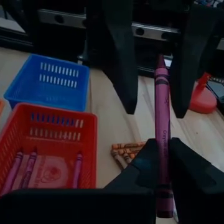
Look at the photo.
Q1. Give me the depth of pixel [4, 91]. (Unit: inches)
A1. 16 in or so.

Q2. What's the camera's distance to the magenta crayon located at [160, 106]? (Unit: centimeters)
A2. About 11 cm.

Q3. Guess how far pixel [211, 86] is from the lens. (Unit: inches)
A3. Approximately 25 in.

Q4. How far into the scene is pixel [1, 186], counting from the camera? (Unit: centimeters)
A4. About 26 cm.

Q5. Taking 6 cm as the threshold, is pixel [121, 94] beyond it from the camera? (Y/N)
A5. Y

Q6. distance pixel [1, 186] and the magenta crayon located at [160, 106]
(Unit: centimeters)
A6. About 24 cm apart.

